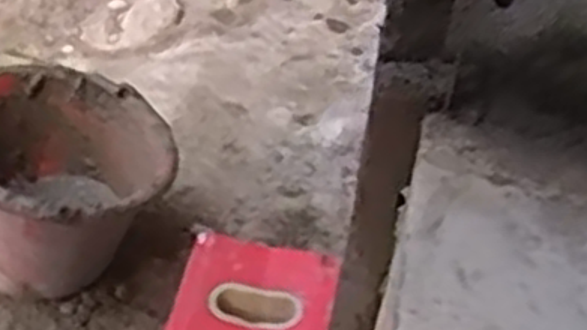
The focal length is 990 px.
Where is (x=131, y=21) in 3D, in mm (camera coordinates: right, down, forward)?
(-290, -257, 1792)

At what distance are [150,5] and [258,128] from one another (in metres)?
0.427

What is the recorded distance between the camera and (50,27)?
5.868 ft

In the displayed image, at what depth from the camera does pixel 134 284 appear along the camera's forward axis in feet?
4.267

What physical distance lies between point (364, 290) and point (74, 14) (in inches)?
63.28

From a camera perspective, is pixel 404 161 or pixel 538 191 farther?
pixel 404 161

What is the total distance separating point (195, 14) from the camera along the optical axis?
1804 millimetres

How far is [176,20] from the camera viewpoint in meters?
1.799

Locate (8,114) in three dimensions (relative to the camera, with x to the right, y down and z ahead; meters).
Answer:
(-0.365, -0.065, 1.299)

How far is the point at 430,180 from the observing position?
0.210m

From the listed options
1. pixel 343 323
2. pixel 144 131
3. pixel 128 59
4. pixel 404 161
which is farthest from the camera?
pixel 128 59

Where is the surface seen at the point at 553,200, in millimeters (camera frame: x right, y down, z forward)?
(54, 7, 206)

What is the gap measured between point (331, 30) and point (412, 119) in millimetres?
1518

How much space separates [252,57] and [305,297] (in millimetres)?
1334

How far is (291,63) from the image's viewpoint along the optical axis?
166.1 cm

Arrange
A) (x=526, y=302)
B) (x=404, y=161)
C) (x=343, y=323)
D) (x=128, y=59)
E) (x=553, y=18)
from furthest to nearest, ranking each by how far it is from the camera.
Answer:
(x=128, y=59), (x=343, y=323), (x=404, y=161), (x=553, y=18), (x=526, y=302)

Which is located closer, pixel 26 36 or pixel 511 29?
pixel 511 29

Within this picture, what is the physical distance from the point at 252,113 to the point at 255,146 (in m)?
0.089

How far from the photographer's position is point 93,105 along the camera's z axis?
4.269 feet

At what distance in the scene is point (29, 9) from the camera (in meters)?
1.807

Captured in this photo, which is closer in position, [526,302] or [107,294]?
[526,302]

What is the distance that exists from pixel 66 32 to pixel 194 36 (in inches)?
9.30

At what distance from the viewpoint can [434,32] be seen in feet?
0.736
